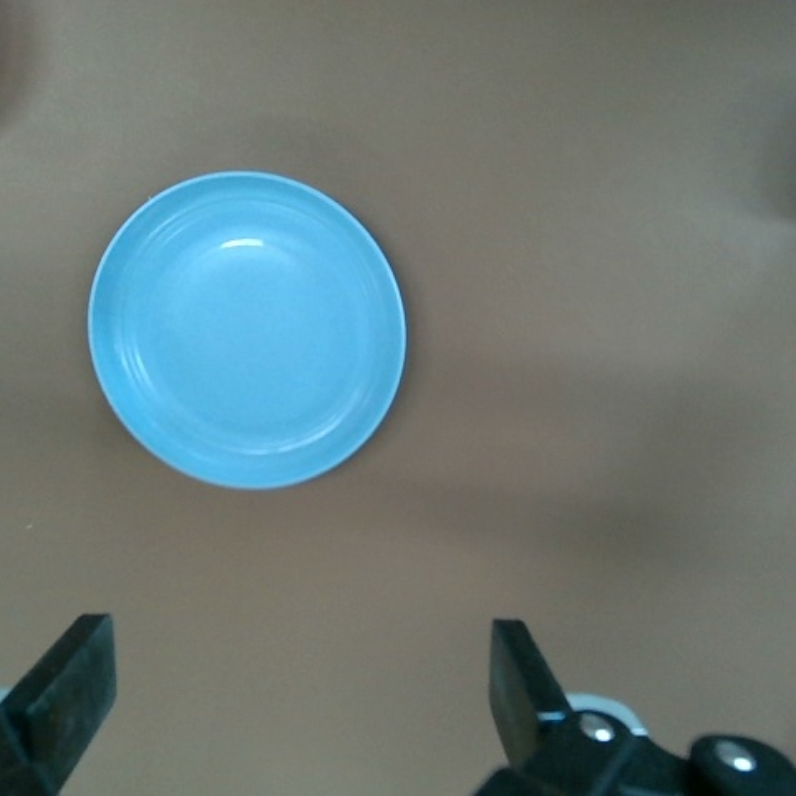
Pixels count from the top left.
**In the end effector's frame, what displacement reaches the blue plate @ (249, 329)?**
Left 5.3 cm, up 7.6 cm, forward 26.6 cm

